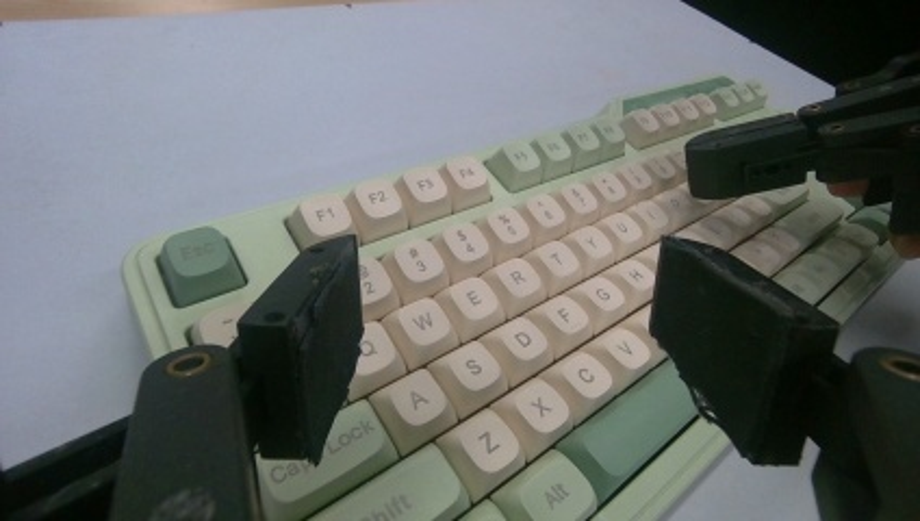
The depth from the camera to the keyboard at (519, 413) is 12.7 centimetres.
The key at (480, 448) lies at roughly 11.7 centimetres from the camera.
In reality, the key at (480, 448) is 1.7 centimetres wide.
